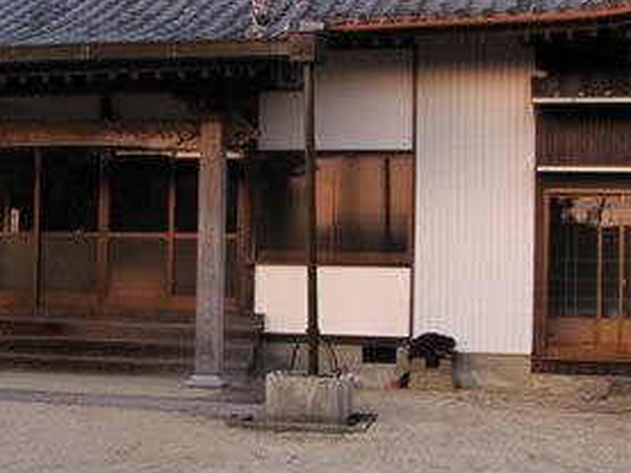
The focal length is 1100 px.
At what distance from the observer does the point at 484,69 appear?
11.0 m

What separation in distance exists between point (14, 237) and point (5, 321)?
3.43 ft

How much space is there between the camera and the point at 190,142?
9731 mm

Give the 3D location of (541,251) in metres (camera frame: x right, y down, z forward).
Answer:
(2.14, 0.14, 10.88)

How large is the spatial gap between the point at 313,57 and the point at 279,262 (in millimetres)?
3547

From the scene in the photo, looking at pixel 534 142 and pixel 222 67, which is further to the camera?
pixel 534 142

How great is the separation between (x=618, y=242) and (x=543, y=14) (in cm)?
260

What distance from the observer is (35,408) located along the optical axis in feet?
28.5

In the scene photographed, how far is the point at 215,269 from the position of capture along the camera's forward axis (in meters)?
9.45

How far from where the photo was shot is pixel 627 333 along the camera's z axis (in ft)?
35.9

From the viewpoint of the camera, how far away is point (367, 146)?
1113cm

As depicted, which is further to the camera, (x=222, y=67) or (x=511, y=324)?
(x=511, y=324)

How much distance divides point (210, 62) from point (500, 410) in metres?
3.77

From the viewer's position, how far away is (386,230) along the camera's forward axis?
1113 centimetres

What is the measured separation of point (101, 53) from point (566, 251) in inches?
194

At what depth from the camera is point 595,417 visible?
30.7ft

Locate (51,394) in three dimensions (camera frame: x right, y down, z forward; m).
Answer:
(-2.25, 1.35, 9.22)

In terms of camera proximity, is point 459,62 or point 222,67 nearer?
point 222,67

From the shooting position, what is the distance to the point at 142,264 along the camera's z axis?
1171 cm

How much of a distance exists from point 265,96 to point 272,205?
113 cm

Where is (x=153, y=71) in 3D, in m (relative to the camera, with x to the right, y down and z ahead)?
(-1.35, -1.38, 9.15)
